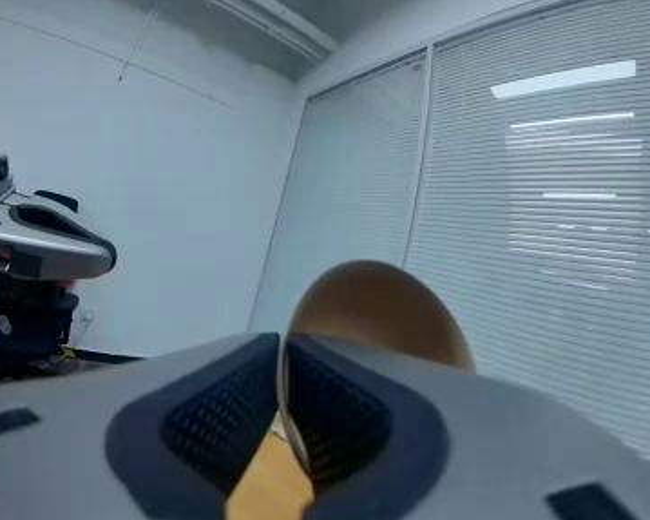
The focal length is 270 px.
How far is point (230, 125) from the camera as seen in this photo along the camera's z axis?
1776mm

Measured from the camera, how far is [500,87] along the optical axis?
33.64 inches

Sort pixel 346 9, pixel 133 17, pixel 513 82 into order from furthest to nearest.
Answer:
1. pixel 346 9
2. pixel 133 17
3. pixel 513 82

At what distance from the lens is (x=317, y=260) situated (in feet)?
5.07

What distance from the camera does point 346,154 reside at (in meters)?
1.48

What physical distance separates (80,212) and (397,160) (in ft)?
6.23

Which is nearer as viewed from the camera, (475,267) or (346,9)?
(475,267)

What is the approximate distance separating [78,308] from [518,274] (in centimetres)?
234.3

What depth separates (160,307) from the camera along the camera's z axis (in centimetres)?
175.9

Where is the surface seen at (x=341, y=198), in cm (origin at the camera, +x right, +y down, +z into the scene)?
(9.4, -33.2, 147.7)

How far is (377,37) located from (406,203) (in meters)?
1.13

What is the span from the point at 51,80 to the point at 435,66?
7.486 ft

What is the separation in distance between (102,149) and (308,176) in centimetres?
138.9

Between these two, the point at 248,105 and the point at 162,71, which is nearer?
the point at 162,71

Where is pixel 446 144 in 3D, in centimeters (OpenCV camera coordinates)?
(51.3, -45.4, 103.6)

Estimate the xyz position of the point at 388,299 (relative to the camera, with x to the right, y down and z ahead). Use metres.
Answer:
(0.035, 0.022, 0.156)

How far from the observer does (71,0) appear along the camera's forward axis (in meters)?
0.82

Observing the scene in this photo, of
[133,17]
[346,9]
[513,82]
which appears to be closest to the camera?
[513,82]

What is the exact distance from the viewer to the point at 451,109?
3.340 feet

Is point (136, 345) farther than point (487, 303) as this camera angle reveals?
Yes

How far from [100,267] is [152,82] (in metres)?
1.96

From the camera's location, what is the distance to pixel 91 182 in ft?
4.28

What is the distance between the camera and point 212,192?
1800mm
